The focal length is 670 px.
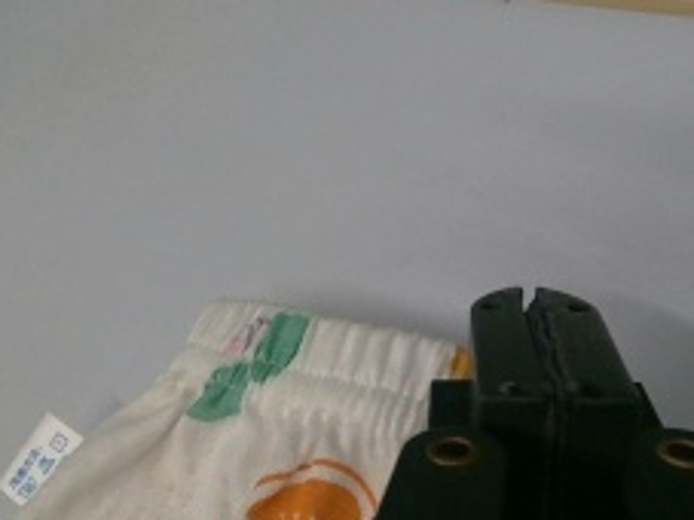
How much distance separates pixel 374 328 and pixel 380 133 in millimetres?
73

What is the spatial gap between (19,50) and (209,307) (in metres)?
0.25

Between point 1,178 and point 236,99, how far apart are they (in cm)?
11.4

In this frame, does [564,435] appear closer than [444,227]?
Yes

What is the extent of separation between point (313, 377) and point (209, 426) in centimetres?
2.6

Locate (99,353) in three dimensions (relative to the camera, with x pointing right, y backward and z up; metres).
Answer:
(-0.070, -0.204, -0.027)

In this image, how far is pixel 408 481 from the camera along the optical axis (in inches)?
2.59

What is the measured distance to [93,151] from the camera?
270mm

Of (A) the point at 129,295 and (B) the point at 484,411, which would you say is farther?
(A) the point at 129,295

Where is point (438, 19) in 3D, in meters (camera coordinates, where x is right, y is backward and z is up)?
(0.029, -0.211, 0.075)

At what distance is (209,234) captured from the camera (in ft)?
0.69

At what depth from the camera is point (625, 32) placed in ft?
0.56

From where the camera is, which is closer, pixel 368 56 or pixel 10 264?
pixel 368 56

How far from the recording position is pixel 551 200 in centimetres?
15.2

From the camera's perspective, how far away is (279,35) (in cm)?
25.2

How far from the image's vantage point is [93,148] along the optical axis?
0.890 ft

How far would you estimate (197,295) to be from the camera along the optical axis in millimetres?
196

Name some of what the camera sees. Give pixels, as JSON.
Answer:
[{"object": "label", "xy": [38, 457]}]
